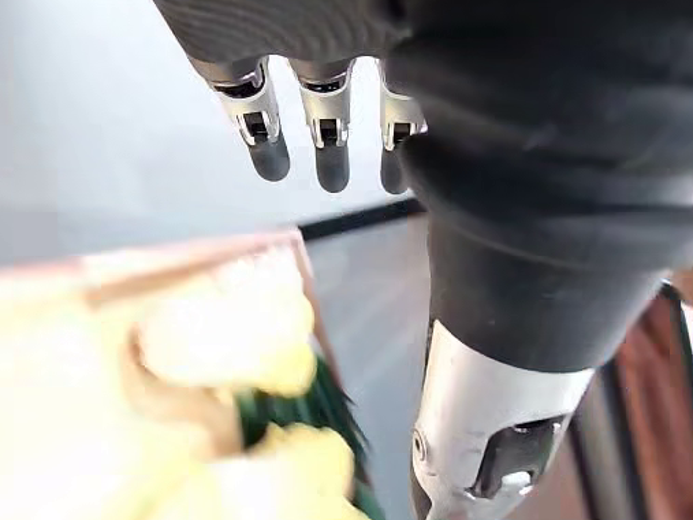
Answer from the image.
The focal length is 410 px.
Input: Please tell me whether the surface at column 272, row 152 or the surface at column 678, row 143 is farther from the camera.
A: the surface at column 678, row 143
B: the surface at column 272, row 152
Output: B
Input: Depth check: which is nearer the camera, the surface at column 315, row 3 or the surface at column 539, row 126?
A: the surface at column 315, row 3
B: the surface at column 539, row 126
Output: B
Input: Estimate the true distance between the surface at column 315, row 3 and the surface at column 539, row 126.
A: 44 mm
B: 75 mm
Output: A
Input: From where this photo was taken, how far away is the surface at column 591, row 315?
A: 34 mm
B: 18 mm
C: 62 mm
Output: C
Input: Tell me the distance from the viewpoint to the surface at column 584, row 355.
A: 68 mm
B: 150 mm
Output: A
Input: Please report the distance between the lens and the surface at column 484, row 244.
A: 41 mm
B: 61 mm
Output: B
